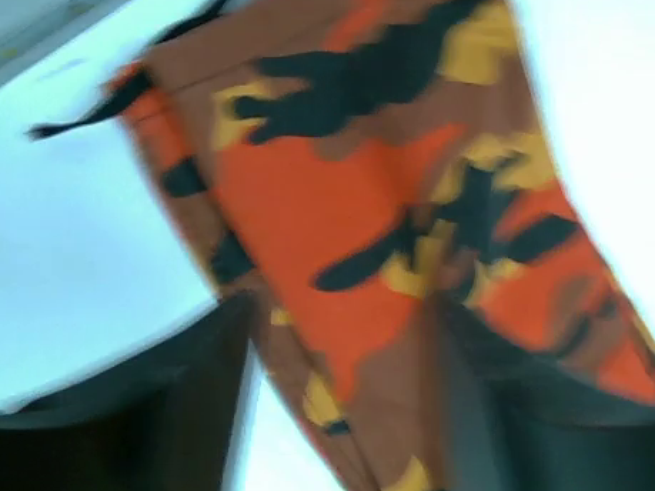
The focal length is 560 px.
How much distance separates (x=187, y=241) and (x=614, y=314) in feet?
0.785

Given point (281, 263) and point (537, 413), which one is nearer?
point (537, 413)

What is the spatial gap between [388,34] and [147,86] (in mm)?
121

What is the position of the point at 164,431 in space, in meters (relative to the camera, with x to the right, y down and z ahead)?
(-0.023, 0.026, 0.080)

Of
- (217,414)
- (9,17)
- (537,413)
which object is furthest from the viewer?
(9,17)

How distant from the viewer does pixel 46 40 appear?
26.9 centimetres

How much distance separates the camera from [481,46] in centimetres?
29.0

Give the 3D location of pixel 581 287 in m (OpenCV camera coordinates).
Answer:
(0.144, 0.024, 0.307)

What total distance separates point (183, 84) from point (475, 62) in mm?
150

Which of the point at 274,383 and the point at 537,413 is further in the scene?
the point at 274,383

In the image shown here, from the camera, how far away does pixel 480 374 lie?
0.280 ft

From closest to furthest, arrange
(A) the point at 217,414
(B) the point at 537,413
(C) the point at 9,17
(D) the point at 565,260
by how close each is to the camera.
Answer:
(B) the point at 537,413 < (A) the point at 217,414 < (C) the point at 9,17 < (D) the point at 565,260

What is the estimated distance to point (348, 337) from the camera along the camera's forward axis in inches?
10.96

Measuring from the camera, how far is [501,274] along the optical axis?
295 mm

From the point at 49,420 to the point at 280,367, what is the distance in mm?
214

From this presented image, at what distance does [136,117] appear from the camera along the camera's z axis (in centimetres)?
26.7

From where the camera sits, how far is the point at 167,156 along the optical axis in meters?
0.268

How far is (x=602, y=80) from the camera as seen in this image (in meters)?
0.315

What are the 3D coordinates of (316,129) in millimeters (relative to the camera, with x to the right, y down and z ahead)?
(-5, -58, 277)

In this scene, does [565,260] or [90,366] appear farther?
[565,260]

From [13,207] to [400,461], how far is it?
0.726 ft

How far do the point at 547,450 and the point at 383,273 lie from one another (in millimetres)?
230

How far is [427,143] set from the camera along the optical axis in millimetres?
286
